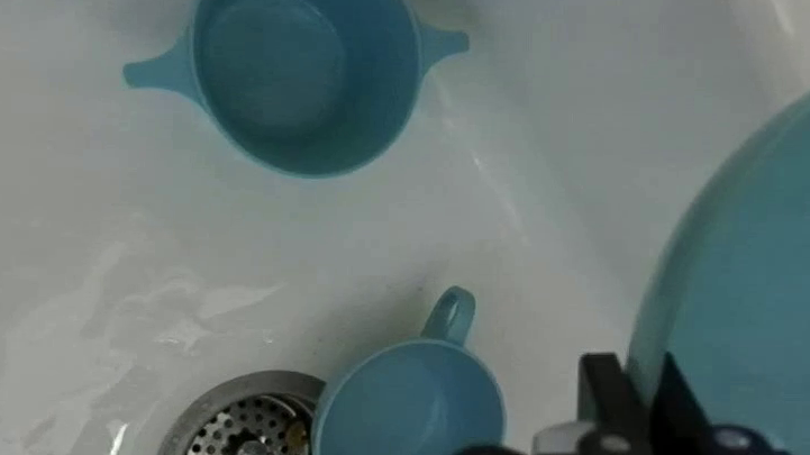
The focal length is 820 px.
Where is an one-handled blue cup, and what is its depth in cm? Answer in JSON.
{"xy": [411, 410], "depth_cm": 44.2}
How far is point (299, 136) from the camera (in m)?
0.392
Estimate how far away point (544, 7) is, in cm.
36.9
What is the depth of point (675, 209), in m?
0.397
